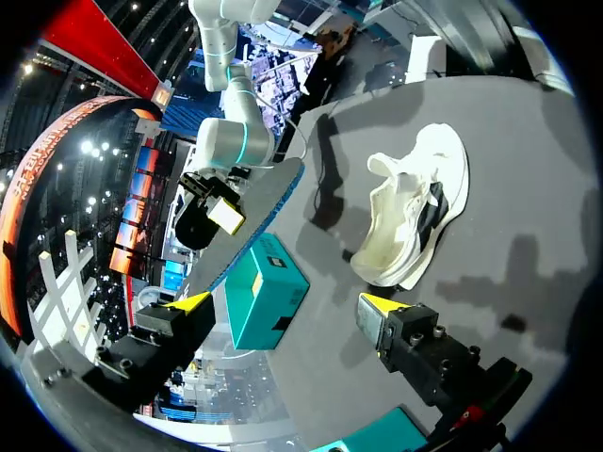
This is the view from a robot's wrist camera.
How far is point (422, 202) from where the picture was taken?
22 cm
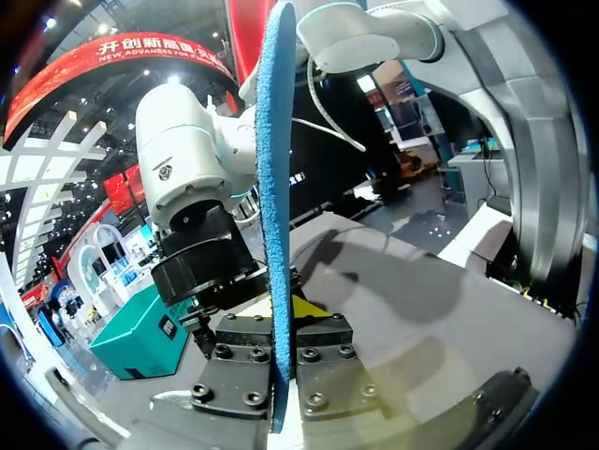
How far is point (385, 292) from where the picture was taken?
31 cm
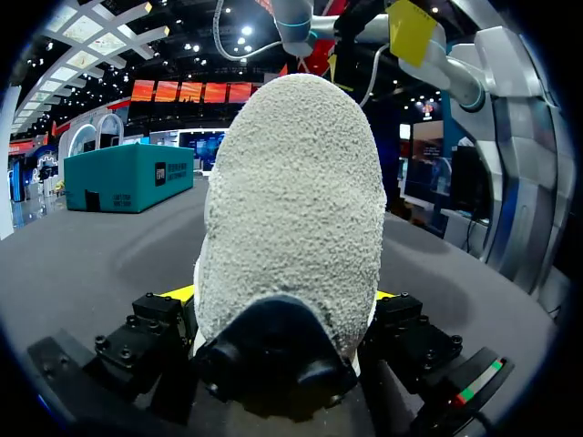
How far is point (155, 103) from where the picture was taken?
427 cm
